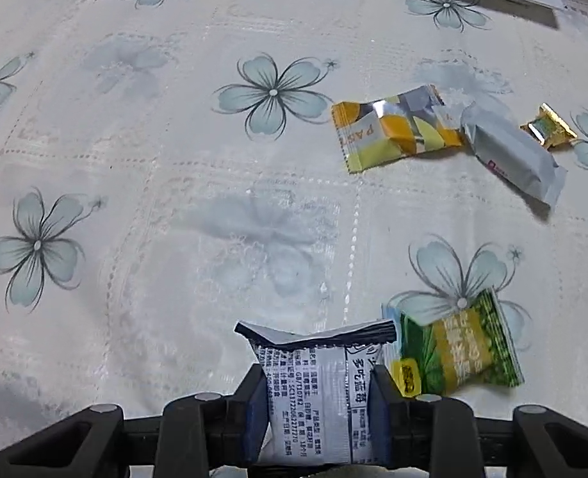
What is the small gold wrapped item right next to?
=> The grey packet
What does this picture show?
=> It shows small wrapped snacks on a floral table covering, with a robot gripper at the bottom edge.
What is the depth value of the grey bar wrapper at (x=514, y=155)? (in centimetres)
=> 26.1cm
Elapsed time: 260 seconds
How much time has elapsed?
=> 260 seconds have elapsed.
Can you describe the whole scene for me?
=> A black gripper is holding a silvery packet with printed text over a pale cloth decorated with flowers. Several other small wrapped items lie on the cloth, including a green and yellow one, a yellow one, a grey one and a little gold one.
